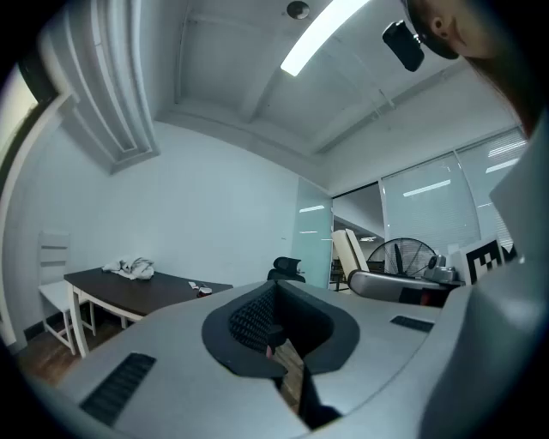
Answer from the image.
<question>the depth at the surface at (229, 122), in meters?</question>
<answer>2.05</answer>
<question>For this photo, is the surface at (280, 246) or the surface at (322, 152) closer to the camera?</question>
<answer>surface at (280, 246)</answer>
<question>How far into the scene is the surface at (298, 130), counting from the camera, in meters?</question>
<answer>2.63</answer>
<question>Need to know the nearer one: the surface at (216, 283) or the surface at (239, 191).</question>
<answer>surface at (216, 283)</answer>
<question>Is the surface at (377, 251) at less than 1 metre from the camera?</question>
<answer>no</answer>
<question>What distance separates the surface at (229, 122) from the surface at (280, 246), in meters?</question>
<answer>2.45</answer>
